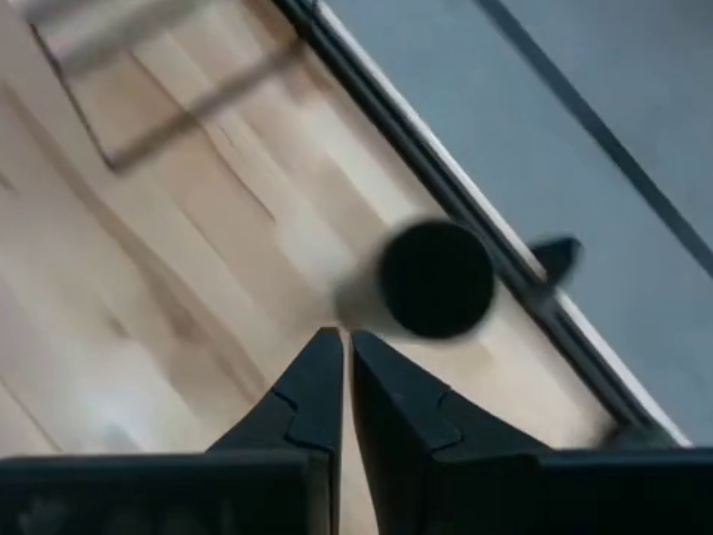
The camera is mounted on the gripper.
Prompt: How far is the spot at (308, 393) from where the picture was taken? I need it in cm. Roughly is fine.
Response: 7cm.

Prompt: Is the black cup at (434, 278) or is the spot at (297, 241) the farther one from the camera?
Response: The spot at (297, 241).

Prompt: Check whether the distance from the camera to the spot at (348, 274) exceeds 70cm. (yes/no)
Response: No.

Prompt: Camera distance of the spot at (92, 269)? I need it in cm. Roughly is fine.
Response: 35cm.

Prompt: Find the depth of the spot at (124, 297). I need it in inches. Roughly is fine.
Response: 14in.

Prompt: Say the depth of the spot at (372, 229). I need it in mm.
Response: 420mm.

